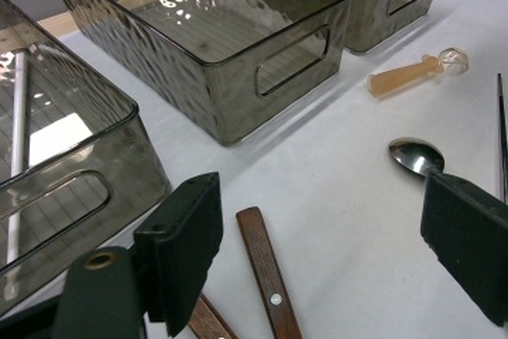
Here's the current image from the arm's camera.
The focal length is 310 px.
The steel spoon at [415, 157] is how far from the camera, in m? I'd say 0.235 meters.
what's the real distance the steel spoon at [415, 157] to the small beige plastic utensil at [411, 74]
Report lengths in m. Close to 0.101 meters.
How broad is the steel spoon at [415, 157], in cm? My estimate is 4.3 centimeters.
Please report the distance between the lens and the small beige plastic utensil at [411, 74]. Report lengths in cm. Close to 29.2 centimeters.
